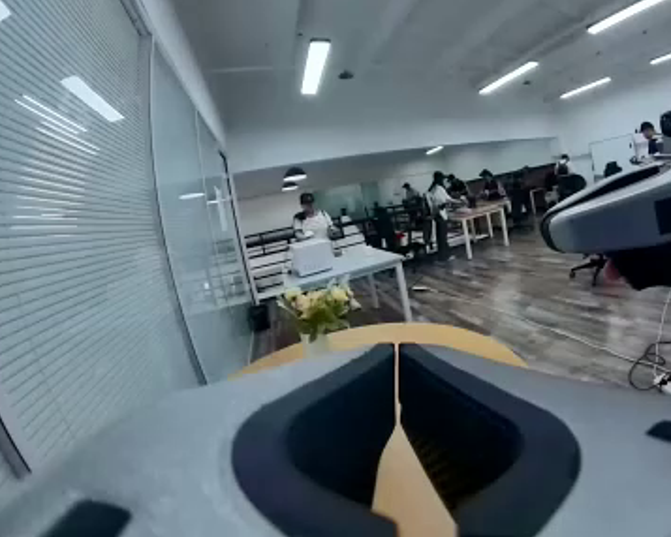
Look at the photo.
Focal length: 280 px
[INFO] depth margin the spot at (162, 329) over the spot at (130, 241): 0.15 m.
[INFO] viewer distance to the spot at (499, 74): 4.12 m.
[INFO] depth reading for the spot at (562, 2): 1.98 m.
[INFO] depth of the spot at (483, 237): 5.36 m.
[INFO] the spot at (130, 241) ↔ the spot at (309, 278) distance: 1.48 m.
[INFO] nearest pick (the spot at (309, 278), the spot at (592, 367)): The spot at (592, 367).
